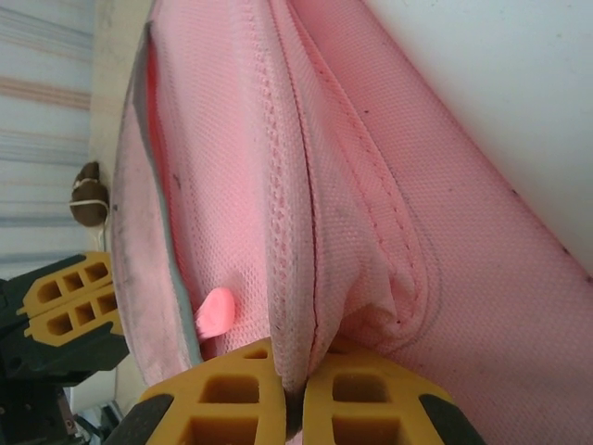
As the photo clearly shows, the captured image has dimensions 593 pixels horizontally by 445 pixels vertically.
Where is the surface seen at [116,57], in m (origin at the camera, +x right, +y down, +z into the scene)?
(-0.252, -0.226, 0.495)

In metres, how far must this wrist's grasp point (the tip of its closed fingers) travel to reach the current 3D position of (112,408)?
0.614

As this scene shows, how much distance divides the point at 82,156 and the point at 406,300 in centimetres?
68.6

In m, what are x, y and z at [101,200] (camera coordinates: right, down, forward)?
(-0.299, -0.032, 0.546)

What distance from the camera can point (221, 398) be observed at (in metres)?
0.073

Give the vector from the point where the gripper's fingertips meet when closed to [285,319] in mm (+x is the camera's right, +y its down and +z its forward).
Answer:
(-3, -17, -24)

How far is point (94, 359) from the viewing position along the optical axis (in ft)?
0.583

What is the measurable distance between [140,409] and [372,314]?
0.057 metres

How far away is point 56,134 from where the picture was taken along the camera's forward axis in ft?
1.961

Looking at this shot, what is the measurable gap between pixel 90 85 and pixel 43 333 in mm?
572

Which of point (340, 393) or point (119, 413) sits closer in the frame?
point (340, 393)

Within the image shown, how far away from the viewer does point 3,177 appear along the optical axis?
1.865 feet

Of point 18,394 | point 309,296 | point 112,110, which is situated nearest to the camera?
point 309,296

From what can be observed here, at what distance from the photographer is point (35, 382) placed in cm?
16.9

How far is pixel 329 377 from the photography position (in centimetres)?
7.0

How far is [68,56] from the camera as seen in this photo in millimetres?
580

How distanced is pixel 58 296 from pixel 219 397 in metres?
0.161

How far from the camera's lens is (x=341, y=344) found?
0.275 ft

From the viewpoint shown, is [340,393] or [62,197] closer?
[340,393]

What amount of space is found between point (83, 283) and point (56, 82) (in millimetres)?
545

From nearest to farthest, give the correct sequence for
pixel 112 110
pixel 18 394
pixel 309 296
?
1. pixel 309 296
2. pixel 18 394
3. pixel 112 110

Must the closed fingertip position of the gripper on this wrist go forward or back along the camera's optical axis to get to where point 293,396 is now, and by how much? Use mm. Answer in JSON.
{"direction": "back", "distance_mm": 22}

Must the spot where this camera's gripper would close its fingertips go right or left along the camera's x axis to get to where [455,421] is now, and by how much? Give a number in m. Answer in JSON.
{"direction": "right", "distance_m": 0.024}

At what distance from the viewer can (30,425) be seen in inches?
6.44

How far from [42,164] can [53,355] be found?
55.5 centimetres

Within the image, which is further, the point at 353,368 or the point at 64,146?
the point at 64,146

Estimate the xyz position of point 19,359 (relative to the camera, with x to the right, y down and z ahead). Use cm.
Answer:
(-12.9, 6.4, 16.6)
